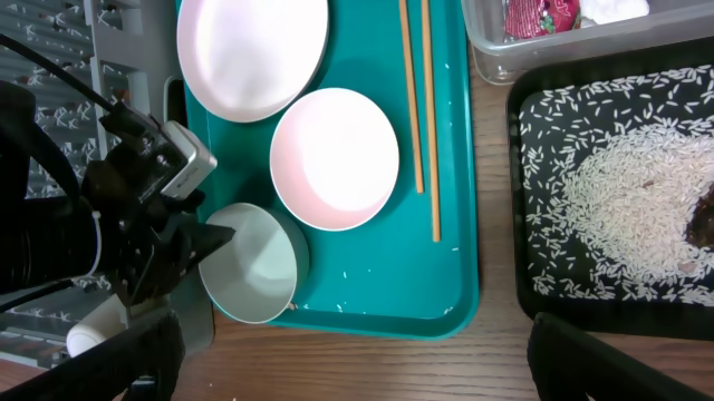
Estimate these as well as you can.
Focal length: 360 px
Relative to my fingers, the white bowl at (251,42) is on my left.
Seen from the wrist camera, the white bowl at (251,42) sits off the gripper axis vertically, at 6.3 cm up.
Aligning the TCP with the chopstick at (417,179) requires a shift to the right.
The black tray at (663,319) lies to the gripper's right.
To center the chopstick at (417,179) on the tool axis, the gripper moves 5.5 cm right and 4.7 cm down.
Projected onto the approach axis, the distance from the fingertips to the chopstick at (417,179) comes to 22.8 cm.
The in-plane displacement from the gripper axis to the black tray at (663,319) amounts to 22.4 cm right and 11.6 cm down.
